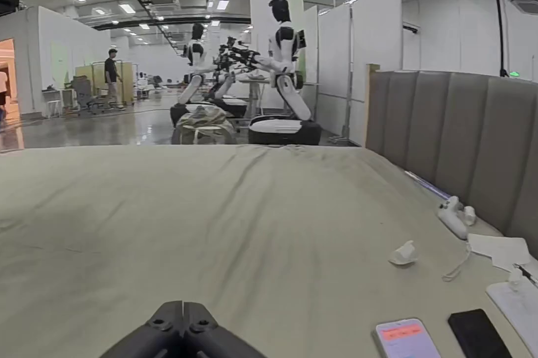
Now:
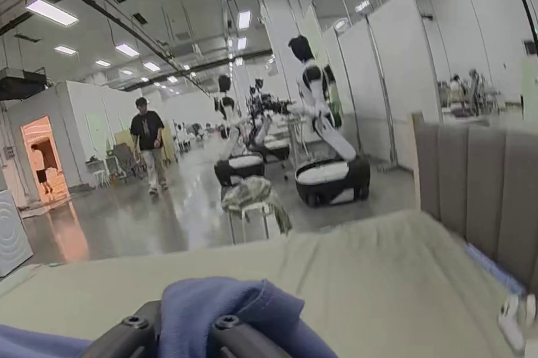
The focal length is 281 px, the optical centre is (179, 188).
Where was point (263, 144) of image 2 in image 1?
[222, 100]
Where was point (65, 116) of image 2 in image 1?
[30, 42]
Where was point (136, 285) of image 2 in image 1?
[88, 160]
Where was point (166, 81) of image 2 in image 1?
[138, 27]
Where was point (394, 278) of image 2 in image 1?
[337, 177]
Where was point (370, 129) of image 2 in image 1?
[328, 104]
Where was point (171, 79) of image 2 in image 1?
[143, 26]
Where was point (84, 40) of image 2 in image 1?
out of view
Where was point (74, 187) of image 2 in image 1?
[26, 115]
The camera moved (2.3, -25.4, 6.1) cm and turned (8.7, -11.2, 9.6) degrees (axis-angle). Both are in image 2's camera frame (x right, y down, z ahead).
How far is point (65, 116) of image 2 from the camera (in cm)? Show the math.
Match in image 1: (30, 42)
Lens distortion: too large to triangulate
Depth ≈ 718.5 cm
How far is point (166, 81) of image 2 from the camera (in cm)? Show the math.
Match in image 1: (138, 27)
Lens distortion: too large to triangulate
Depth ≈ 799.2 cm
